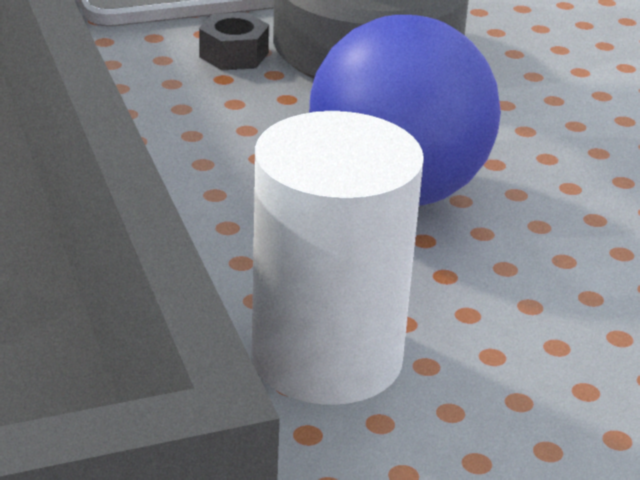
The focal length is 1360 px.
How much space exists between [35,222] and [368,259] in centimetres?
14.2

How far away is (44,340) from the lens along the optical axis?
1.331 feet

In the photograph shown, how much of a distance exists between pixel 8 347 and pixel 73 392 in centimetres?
2.9

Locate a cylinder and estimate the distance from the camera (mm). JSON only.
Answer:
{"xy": [333, 254], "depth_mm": 362}

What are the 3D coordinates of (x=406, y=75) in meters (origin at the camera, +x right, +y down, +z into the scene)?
(0.028, -0.053, 0.438)

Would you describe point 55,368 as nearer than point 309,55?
Yes

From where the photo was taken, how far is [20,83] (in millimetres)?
488

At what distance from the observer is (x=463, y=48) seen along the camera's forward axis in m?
0.45

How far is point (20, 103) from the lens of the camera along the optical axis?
49.8cm

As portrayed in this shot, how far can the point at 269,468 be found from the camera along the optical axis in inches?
11.08

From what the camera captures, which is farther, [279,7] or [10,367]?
[279,7]

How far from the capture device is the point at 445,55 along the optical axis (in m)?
0.44

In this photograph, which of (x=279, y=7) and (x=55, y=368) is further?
(x=279, y=7)

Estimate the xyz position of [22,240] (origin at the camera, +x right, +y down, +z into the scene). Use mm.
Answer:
(-98, 0, 448)

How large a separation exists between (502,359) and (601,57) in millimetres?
218

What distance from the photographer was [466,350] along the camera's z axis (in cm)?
41.5

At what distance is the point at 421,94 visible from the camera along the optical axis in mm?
437

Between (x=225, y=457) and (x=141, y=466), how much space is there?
0.057 ft
